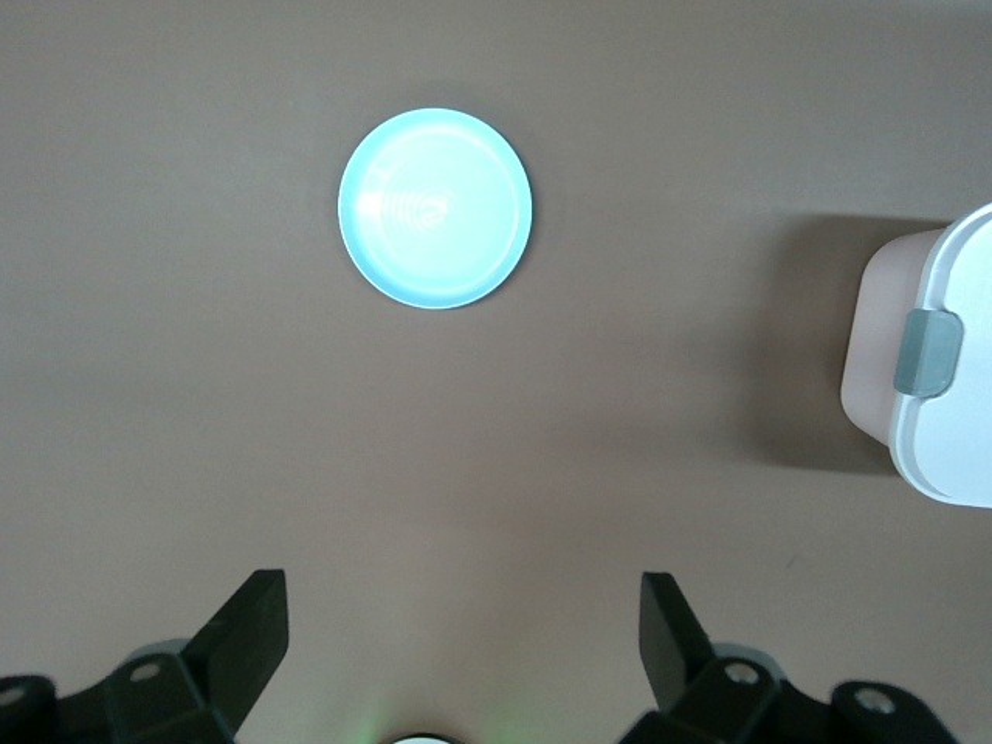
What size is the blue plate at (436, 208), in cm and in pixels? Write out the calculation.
True size ≈ 18.4 cm
Edges: (434, 109), (434, 307)
Size in the image = 307 − 109 = 198 px
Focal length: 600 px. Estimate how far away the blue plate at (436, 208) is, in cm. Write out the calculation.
Distance from the camera = focal length × true size / size in the image = 600 × 18.4 / 198 = 55.8 cm
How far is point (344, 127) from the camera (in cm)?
57.4
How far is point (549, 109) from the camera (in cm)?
56.4
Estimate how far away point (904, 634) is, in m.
0.659
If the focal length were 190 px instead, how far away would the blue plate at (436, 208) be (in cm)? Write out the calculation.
Distance from the camera = focal length × true size / size in the image = 190 × 18.4 / 198 = 17.7 cm
